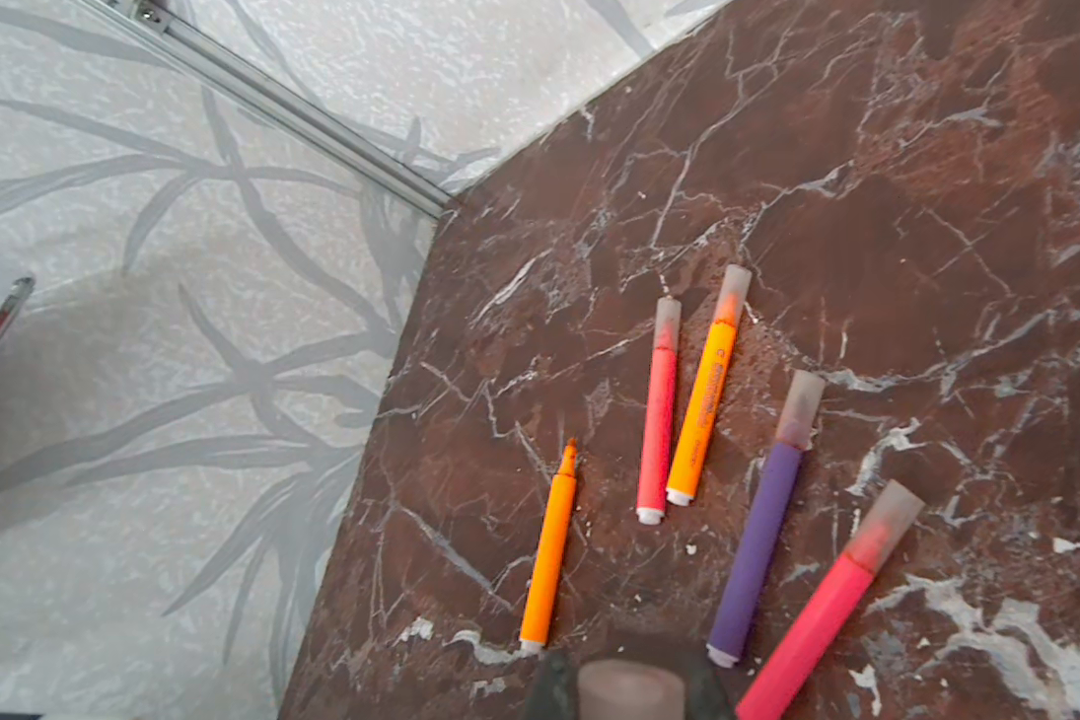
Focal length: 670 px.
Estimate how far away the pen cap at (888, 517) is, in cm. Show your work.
True size ≈ 3.5 cm
Endpoints: (857, 564), (908, 490)
Size in the image = √((908 - 857)² + (564 - 490)²) = 90 px
Distance = focal length · true size / size in the image = 670 · 3.5 / 90 = 26.1 cm
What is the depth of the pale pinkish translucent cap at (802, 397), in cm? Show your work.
True size ≈ 3.5 cm
Endpoints: (791, 446), (809, 371)
Size in the image = √((809 - 791)² + (446 - 371)²) = 77 px
Distance = focal length · true size / size in the image = 670 · 3.5 / 77 = 30.5 cm
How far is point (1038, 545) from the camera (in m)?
0.24
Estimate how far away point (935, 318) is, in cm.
30.6
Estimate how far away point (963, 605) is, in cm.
24.9
